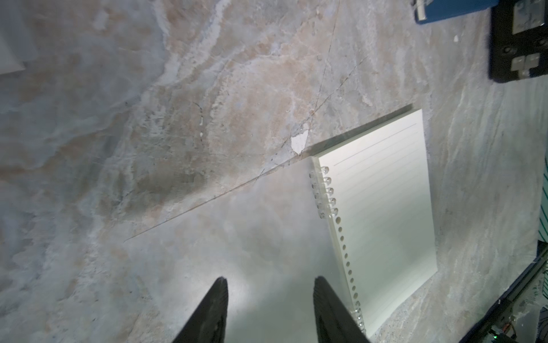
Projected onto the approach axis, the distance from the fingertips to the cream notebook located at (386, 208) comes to 11.0 centimeters.
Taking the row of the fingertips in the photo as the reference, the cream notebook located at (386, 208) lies above it.
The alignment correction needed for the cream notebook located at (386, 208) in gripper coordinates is 12.7 centimeters to the right and 4.0 centimeters down.
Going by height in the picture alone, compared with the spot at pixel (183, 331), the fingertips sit higher.
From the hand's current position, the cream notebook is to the right.
